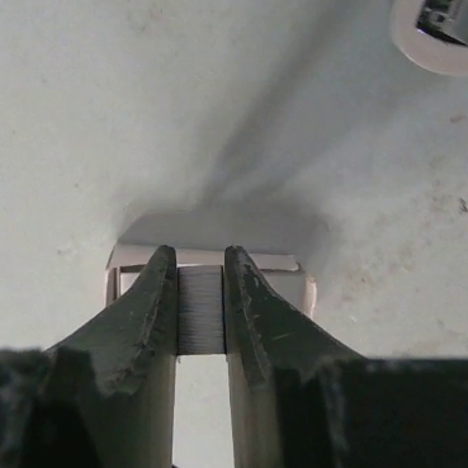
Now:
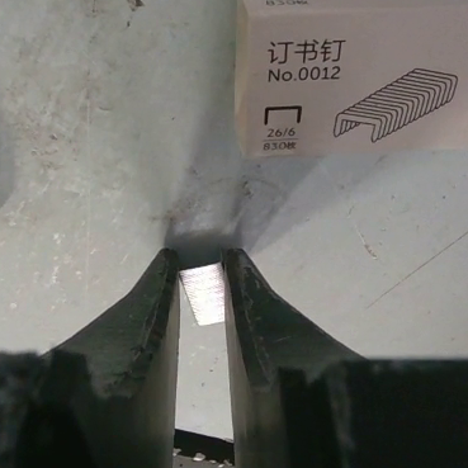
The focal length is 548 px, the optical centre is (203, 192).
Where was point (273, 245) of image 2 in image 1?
hidden
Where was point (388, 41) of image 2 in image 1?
out of view
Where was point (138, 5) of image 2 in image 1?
[464, 211]
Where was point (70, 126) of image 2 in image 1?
[378, 274]
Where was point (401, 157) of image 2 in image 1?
out of view
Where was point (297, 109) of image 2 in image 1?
out of view
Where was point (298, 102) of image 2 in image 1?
out of view
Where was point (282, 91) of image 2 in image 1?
out of view
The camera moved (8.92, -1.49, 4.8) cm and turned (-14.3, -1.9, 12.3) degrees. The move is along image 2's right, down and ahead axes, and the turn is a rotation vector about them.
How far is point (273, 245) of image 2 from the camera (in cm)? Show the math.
In image 1: hidden, so can't triangulate
Depth by eye ≈ 15.0 cm
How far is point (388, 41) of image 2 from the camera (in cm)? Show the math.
In image 1: out of view, so can't triangulate
Depth by eye ≈ 9.4 cm
